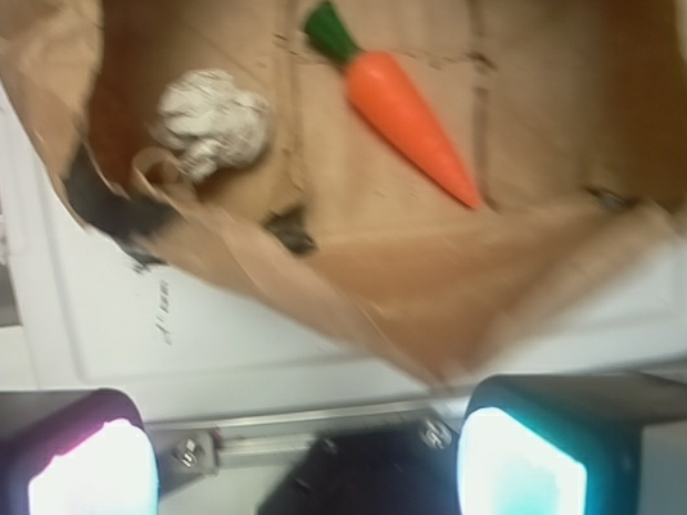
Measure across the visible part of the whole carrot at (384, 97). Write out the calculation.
True size ≈ 13.1 cm
Opposite edges: (314, 8), (474, 209)
Size in the image = √((474 − 314)² + (209 − 8)²) = 257 px
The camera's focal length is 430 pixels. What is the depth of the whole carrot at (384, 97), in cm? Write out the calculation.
Depth = focal length × true size ÷ size in the image = 430 × 13.1 ÷ 257 = 21.9 cm
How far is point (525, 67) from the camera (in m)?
0.21
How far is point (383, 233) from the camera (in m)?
0.22
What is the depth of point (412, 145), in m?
0.21
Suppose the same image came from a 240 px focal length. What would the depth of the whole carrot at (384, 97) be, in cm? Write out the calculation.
Depth = focal length × true size ÷ size in the image = 240 × 13.1 ÷ 257 = 12.2 cm
